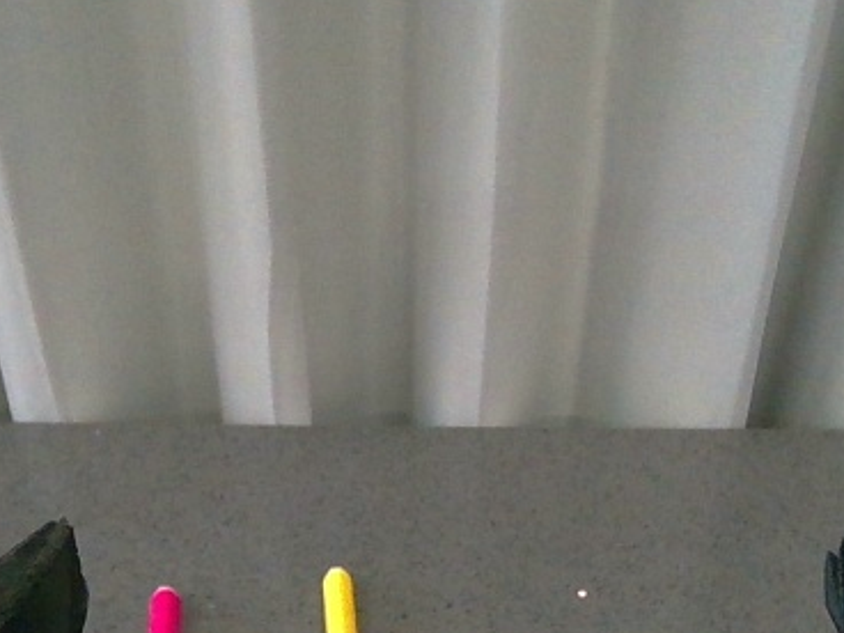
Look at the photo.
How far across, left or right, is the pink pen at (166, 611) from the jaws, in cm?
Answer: 11.4 centimetres left
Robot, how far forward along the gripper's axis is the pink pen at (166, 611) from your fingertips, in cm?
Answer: 26.7 centimetres
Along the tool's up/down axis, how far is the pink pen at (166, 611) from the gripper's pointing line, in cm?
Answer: 28.8 centimetres down
